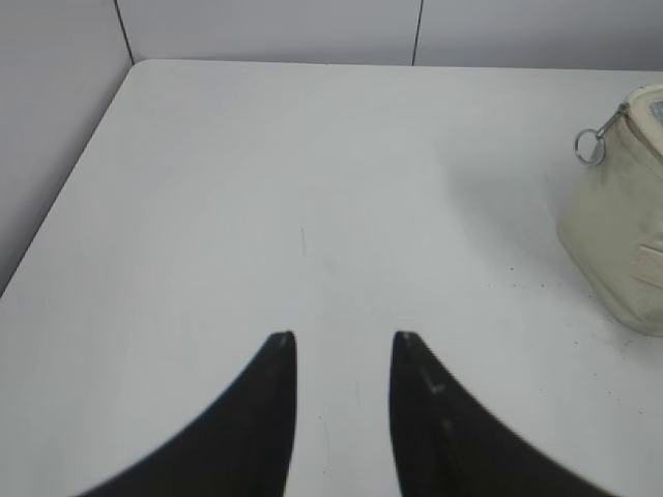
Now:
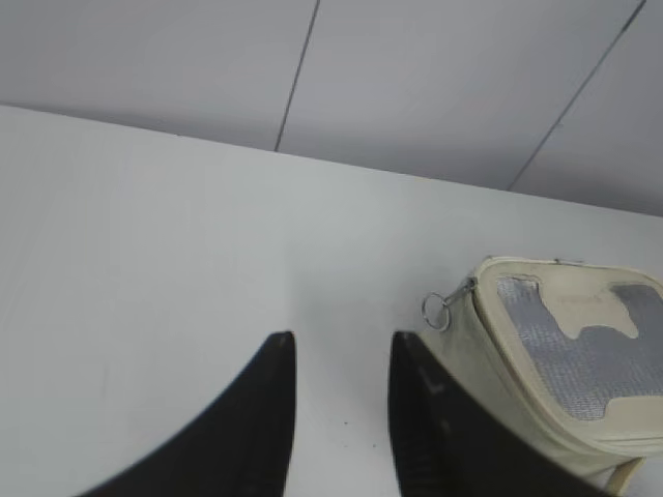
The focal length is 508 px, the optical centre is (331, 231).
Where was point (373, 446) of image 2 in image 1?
[538, 287]
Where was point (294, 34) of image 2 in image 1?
out of view
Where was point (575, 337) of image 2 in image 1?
out of view
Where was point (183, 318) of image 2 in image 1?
[352, 197]
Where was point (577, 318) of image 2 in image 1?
out of view
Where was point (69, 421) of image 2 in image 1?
[277, 267]
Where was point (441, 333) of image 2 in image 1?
[597, 166]
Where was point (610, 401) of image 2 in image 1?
out of view
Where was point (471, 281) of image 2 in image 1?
[623, 106]
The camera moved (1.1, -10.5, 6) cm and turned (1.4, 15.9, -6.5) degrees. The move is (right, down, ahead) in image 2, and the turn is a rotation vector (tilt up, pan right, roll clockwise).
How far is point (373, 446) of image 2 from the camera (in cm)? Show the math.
In image 1: (538, 287)
Lens distortion: small
With the camera's turn undone = (538, 287) rotated by (-1.4, -15.9, 6.5) degrees = (380, 309)
Parallax in y = 309 - 446 = -137 px
Pixels from centre = 309 - 231 = 78 px
Depth = (focal length * move down - pixels from centre * move ahead) / parallax = (508 * (-10.5) - 78 * 6) / (-137) = (-5334 - 468) / (-137) = -5802 / (-137) = 42.4 cm
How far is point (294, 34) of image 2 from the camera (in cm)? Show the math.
In image 1: out of view, so can't triangulate
Depth ~ 59.3 cm
